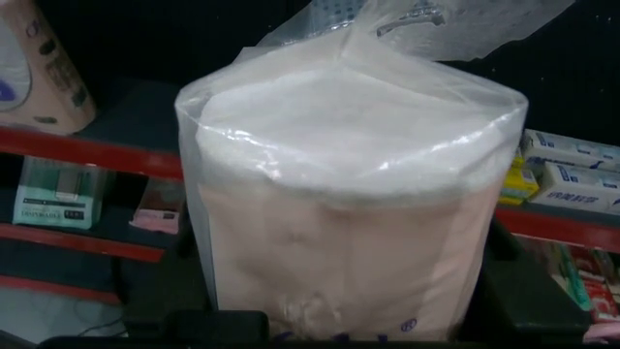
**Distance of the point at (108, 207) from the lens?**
Roughly 82.4 cm.

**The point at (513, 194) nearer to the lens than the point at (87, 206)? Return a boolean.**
true

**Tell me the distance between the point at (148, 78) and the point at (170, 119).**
Close to 9.8 cm.

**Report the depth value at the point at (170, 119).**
Estimated at 48.4 cm.

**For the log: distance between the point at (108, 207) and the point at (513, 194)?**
My estimate is 91.6 cm.

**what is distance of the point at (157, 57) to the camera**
Around 49.2 cm.

